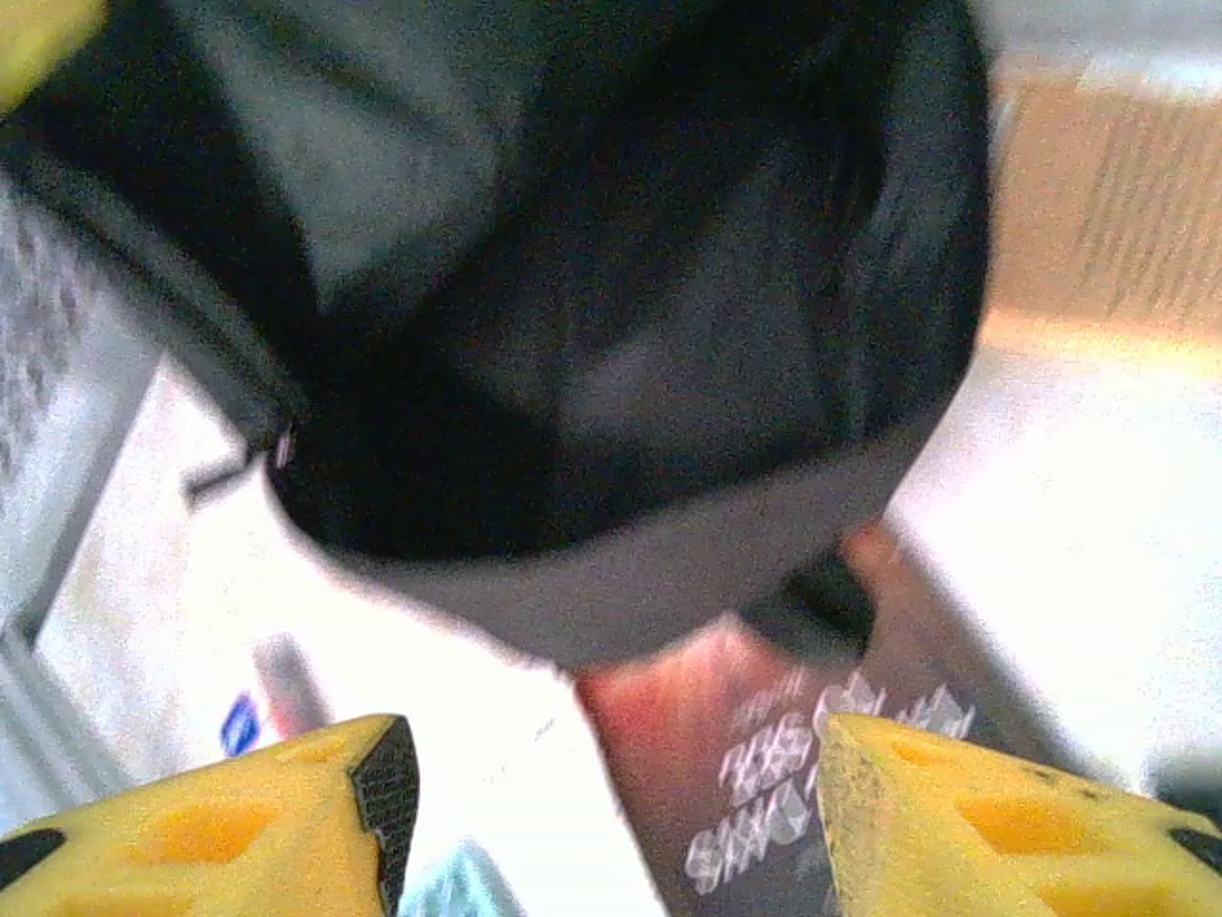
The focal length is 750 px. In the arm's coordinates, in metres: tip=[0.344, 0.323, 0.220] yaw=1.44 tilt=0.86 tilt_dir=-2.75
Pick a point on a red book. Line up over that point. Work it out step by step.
Red book: pixel (764, 767)
Spot straight below the gripper: (899, 697)
Offset right in the picture ≈ -0.048 m
Offset up in the picture ≈ -0.024 m
Picture right, in the arm's axes = (cos(yaw), sin(yaw)) = (cos(1.44), sin(1.44)) = (0.130, 0.991)
Picture up, in the arm's axes = (-sin(yaw), cos(yaw)) = (-0.991, 0.130)
Move = offset right × picture right + offset up × picture up = -0.048 × (0.130, 0.991) + (-0.024) × (-0.991, 0.130) = (0.018, -0.051) m
Goal = tip + move = (0.344, 0.323) + (0.018, -0.051) = (0.362, 0.272) m
Distance to move = √(0.018² + (-0.051)²) = 0.054 m
Lined up before the move (within 0.02 m)? 0.054 ≥ 0.02, so no
